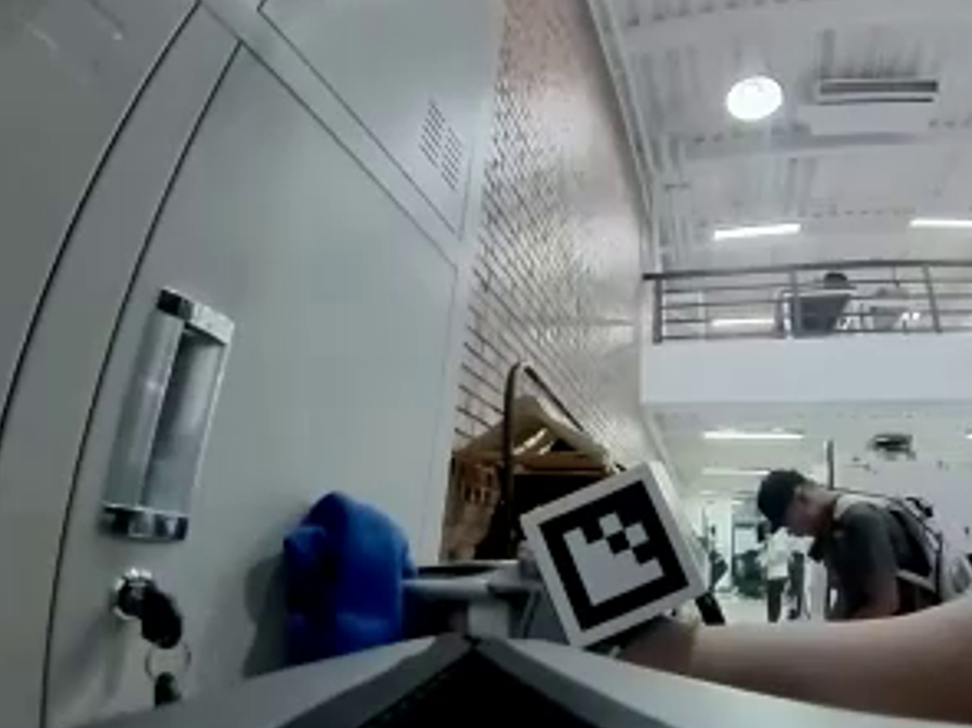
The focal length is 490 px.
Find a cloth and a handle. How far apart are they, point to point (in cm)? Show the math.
Cloth: at (344, 574), depth ≈ 23.4 cm
Handle: at (169, 420), depth ≈ 19.5 cm
Gap in the image plane ≈ 10.3 cm
Depth gap = 23.4 - 19.5 = 3.9 cm
Total distance = √(gap in the image plane² + depth gap²) = √(10.3² + 3.9²) = 11.0 cm
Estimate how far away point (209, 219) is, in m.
0.211
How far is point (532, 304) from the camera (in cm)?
202.9
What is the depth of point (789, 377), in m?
4.792
